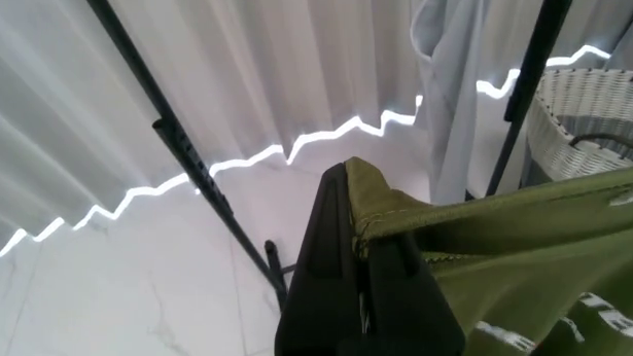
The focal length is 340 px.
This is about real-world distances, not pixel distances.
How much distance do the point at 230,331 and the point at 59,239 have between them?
0.907 m

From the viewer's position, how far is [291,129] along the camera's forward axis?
57.40 inches

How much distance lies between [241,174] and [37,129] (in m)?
0.720

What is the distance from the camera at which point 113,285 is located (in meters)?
1.211

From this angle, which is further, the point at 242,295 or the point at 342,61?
the point at 342,61

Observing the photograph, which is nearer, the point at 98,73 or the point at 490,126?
the point at 98,73

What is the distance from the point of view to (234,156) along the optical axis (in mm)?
1491

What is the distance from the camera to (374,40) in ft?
4.121

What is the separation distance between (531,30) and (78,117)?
1815mm

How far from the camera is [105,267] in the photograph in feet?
4.152

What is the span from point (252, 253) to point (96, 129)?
84.1 centimetres

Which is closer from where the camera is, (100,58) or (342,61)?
(100,58)

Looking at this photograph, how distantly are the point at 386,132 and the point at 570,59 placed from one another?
39.12 inches

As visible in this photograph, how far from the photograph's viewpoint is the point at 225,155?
4.868 ft

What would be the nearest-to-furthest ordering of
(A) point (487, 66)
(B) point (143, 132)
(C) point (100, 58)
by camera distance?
(C) point (100, 58)
(B) point (143, 132)
(A) point (487, 66)

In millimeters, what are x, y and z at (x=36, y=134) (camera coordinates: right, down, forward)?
(-961, -150, 1143)

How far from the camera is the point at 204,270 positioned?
1194mm

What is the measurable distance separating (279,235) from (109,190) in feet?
2.543

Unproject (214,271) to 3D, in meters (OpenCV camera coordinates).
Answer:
(-0.362, 0.331, 1.184)

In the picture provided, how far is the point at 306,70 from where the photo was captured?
1289 millimetres

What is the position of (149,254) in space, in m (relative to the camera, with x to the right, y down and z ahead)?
(-0.637, 0.294, 1.272)

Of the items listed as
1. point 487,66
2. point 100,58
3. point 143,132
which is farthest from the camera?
point 487,66

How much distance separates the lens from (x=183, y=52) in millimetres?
1121
